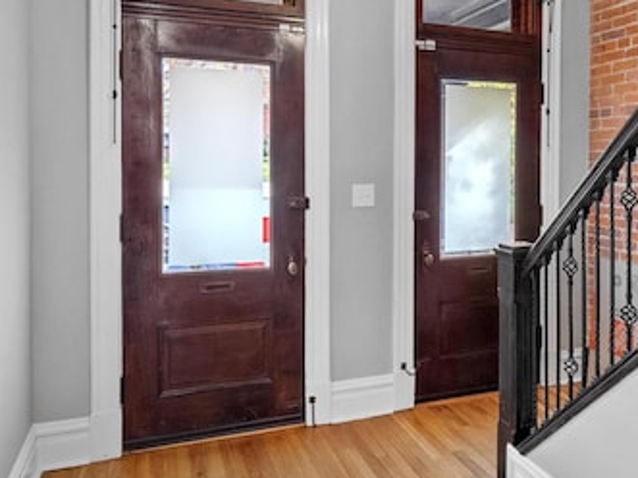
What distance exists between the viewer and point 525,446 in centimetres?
251

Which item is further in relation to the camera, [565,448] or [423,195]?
[423,195]

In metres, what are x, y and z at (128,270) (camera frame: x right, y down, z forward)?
(-0.88, 0.14, 3.23)

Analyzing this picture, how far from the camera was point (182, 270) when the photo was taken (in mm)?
3295

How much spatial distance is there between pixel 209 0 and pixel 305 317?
1.67 metres

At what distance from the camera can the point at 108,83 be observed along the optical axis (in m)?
3.09

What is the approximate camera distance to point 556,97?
12.2 ft

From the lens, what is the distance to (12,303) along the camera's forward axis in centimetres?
272

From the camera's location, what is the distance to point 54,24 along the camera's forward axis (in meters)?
3.03

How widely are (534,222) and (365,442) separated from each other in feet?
5.36

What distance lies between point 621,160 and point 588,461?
102cm

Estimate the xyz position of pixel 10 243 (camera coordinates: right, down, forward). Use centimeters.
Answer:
(-115, 1, 266)

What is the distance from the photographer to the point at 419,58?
350 centimetres

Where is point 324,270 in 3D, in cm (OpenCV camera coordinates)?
(4, 16, 344)

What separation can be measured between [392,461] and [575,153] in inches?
85.2

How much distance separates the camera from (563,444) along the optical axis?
224 cm

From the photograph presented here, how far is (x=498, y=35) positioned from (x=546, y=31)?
35cm

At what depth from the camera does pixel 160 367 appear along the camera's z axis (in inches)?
131

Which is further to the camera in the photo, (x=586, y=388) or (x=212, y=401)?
(x=212, y=401)

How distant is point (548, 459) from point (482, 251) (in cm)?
159
